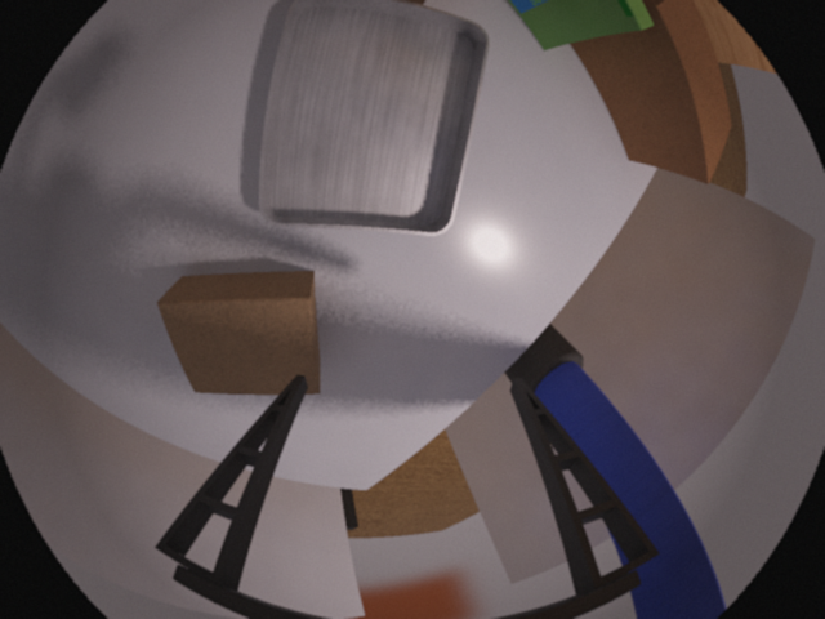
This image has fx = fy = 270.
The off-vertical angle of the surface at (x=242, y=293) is 1 deg.
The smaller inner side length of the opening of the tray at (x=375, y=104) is 10.4 centimeters.
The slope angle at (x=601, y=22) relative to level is 90 deg.
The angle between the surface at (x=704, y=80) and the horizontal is 0 deg.
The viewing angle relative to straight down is 35 deg.
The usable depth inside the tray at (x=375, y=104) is 1.7 centimeters.
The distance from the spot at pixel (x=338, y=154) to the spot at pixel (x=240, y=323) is 10.7 centimeters.
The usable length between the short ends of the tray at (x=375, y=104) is 13.1 centimeters.
